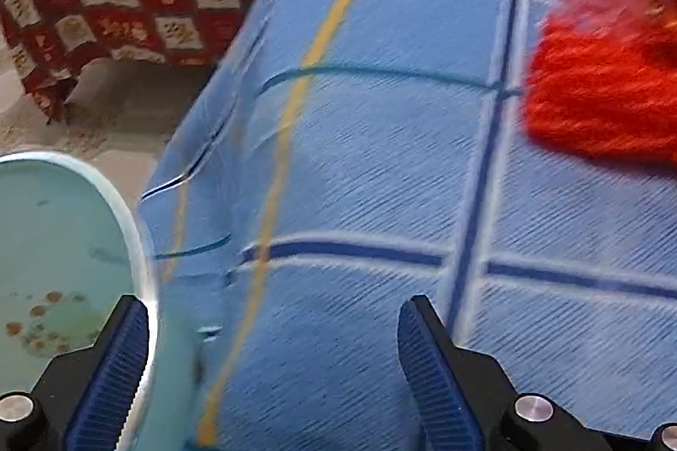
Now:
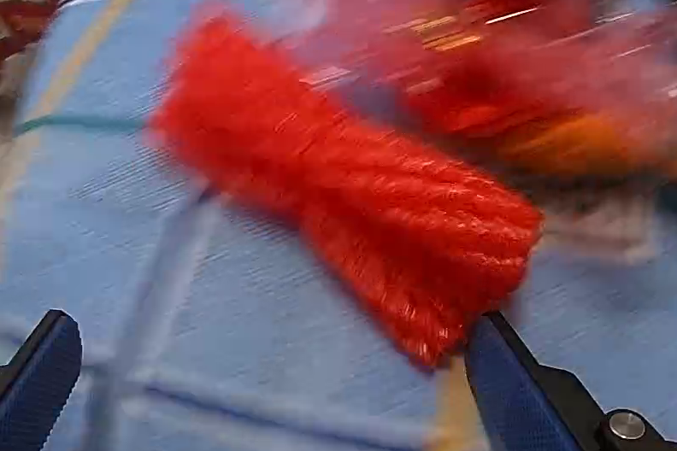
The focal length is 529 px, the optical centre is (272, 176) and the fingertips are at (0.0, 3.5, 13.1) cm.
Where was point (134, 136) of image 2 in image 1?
[419, 81]
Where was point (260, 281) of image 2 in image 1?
[559, 185]
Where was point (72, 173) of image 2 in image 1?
[369, 109]
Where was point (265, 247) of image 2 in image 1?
[554, 160]
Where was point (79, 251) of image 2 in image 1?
[399, 168]
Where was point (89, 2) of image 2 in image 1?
out of view
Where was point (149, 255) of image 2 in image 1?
[469, 169]
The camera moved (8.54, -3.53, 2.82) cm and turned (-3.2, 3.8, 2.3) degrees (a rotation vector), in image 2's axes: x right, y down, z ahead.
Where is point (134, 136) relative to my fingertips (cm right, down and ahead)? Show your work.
In image 1: (419, 81)
Lens distortion: small
With the camera's turn undone = (419, 81) rotated by (3.2, -3.8, -2.3) degrees = (379, 47)
Disparity in x = 379 - 134 = 245 px
Pixels from centre = 379 - 272 = 107 px
Depth = (focal length * move right - pixels from centre * move ahead) / disparity = (529 * 8.54 - 107 * 2.82) / 245 = (4517.66 - 301.74) / 245 = 4215.92 / 245 = 17.2 cm
Right of the camera = (x - centre x) * depth / focal length = (134 - 272) * 17.2 / 529 = -4.5 cm
Down from the camera = (y - centre y) * depth / focal length = (136 - 176) * 17.2 / 529 = -1.3 cm
From the fingertips = (right, down, depth) - fingertips = (-4.5, -1.3, 17.2) - (0.0, 3.5, 13.1) = (-4.5, -4.8, 4.1) cm
Is that point where the fingertips would close? no
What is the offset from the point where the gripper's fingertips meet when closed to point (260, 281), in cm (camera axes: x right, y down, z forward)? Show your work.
In image 1: (559, 185)
Lens distortion: too large to triangulate
Depth by eye: about 13.0 cm
Right of the camera = (x - centre x) * depth / focal length = (260 - 272) * 13.0 / 529 = -0.3 cm
Down from the camera = (y - centre y) * depth / focal length = (281 - 176) * 13.0 / 529 = 2.6 cm
From the fingertips = (right, down, depth) - fingertips = (-0.3, 2.6, 13.0) - (0.0, 3.5, 13.1) = (-0.3, -0.9, -0.1) cm
Is that point where the fingertips would close? yes
